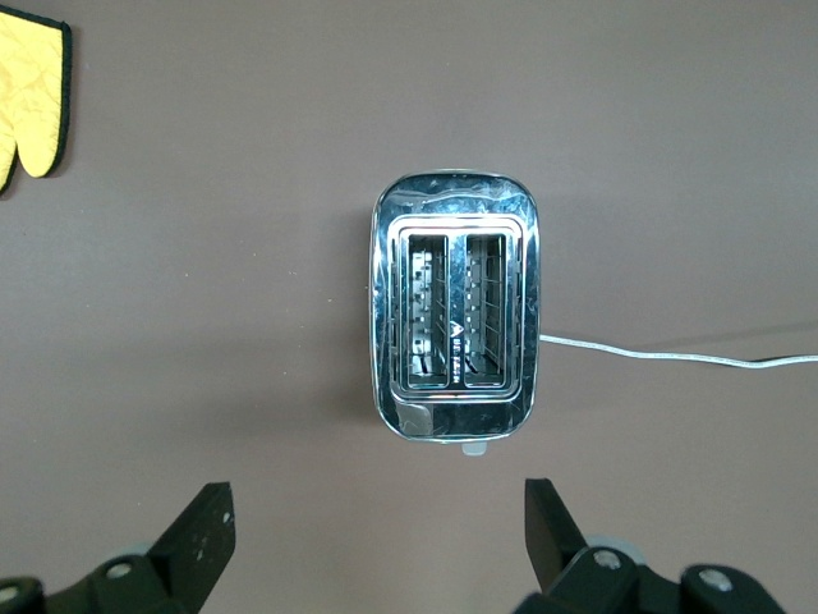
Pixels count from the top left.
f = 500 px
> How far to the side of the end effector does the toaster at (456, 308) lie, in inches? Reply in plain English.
The arm's lateral step to align the jaws with the toaster at (456, 308) is 2.2 in right.
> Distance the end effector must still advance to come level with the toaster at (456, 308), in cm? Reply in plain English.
Only counting the approach direction, the toaster at (456, 308) is forward of the fingertip plane by 29.6 cm.
